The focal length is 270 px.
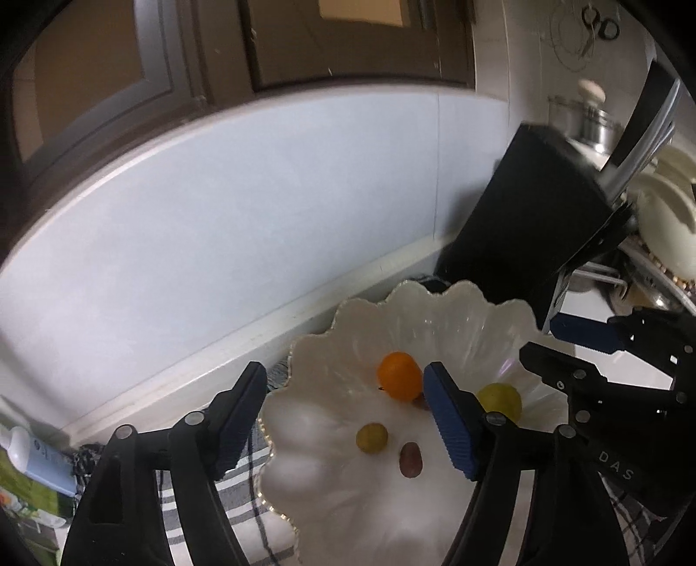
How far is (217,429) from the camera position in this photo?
0.224 feet

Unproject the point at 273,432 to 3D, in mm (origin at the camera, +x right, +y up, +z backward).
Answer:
(-54, -103, -178)

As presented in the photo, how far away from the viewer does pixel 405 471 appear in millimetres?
183

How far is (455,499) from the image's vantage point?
164 mm

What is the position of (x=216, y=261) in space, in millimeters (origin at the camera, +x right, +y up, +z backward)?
(-108, 29, -205)

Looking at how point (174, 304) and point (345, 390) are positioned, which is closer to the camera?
point (174, 304)

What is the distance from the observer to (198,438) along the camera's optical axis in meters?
0.06

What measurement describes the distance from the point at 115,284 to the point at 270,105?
0.19 m

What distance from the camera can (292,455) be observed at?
0.18 meters

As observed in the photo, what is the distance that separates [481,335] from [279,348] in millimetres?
215

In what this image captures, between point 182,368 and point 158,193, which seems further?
point 182,368

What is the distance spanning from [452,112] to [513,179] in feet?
0.42

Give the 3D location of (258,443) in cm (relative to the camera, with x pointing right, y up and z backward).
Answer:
(-8.6, -14.5, -22.7)

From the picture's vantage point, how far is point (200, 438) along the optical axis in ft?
0.21

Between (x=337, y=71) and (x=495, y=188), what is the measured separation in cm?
20.5

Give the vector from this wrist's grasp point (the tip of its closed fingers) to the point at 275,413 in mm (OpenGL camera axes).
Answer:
(-53, -55, -57)

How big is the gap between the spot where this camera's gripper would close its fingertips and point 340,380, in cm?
11.6

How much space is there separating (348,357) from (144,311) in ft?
0.63

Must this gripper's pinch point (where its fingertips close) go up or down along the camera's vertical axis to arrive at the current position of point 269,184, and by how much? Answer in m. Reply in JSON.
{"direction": "up", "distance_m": 0.124}

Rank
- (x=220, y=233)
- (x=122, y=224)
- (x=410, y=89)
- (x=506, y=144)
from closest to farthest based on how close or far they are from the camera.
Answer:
(x=122, y=224), (x=220, y=233), (x=410, y=89), (x=506, y=144)

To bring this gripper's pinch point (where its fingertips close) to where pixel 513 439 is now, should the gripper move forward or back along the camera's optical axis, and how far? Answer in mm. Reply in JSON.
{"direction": "back", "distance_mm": 70}

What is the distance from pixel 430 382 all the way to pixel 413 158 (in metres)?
0.24

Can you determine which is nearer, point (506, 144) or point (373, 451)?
point (373, 451)

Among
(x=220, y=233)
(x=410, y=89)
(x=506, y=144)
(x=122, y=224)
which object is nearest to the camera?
(x=122, y=224)

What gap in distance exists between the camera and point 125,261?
15.4 cm

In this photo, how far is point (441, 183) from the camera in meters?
0.30

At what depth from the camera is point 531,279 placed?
0.714 feet
